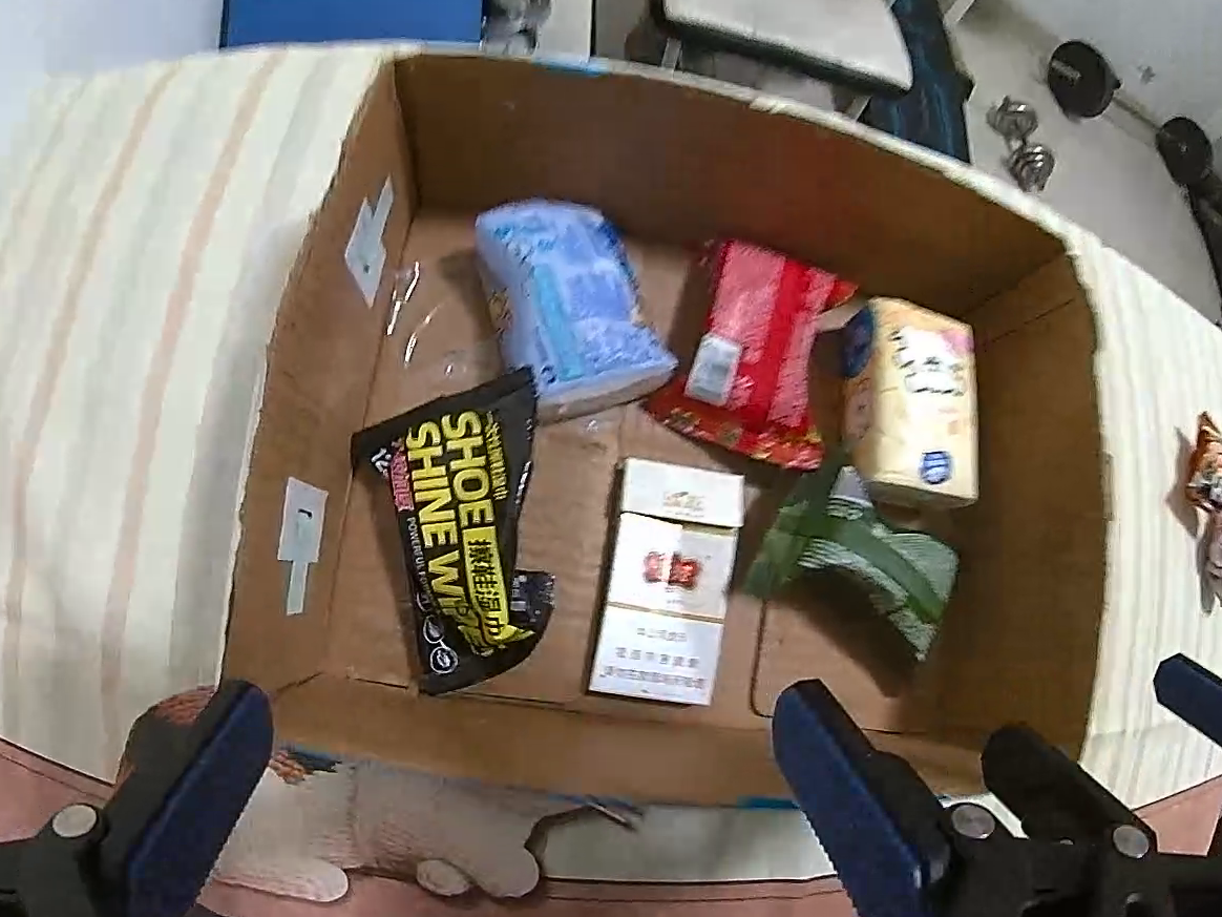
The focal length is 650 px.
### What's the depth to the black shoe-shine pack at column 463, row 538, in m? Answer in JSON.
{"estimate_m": 0.258}

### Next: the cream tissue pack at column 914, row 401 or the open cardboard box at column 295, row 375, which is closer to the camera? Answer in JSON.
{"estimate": "open cardboard box"}

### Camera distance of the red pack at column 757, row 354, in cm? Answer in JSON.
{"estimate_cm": 27.8}

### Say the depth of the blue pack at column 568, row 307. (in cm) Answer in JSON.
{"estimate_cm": 26.1}

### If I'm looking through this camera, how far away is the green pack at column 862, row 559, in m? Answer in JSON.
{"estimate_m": 0.246}

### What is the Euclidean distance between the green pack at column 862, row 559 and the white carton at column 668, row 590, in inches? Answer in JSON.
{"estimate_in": 3.5}

